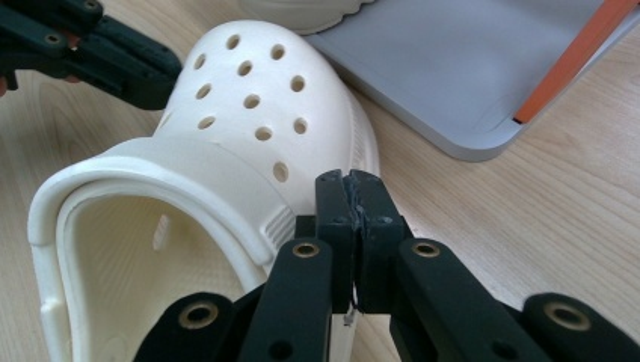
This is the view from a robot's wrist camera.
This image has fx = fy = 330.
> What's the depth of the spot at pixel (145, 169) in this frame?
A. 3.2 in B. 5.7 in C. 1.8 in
A
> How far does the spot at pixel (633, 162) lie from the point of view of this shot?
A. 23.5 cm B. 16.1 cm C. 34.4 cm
B
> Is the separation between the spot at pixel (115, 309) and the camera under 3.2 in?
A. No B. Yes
A
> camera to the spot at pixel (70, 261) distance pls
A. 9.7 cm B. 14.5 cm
A
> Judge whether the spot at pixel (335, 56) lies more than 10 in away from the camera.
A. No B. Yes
A
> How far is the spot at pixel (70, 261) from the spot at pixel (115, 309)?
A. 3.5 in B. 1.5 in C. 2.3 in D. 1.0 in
B
